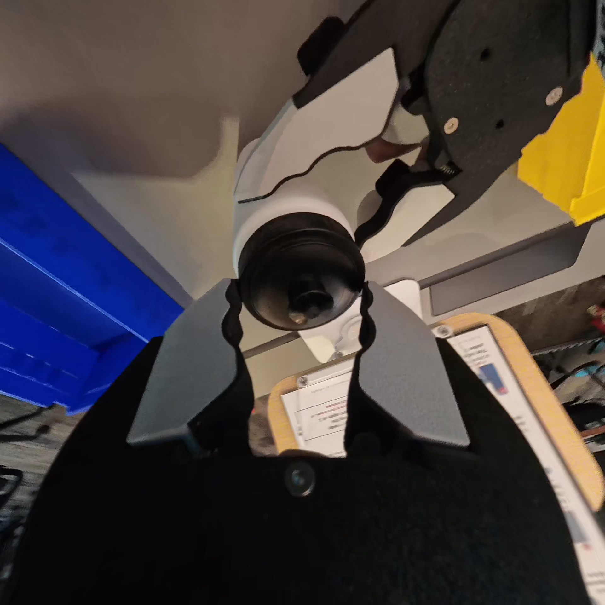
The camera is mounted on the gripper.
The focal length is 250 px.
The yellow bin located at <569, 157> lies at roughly 23.6 centimeters from the camera.
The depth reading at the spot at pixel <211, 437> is 6.5 centimeters.
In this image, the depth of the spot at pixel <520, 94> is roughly 10.6 centimeters.
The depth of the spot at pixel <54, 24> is 19.1 centimeters.
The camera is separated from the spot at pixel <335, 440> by 34.0 centimeters.
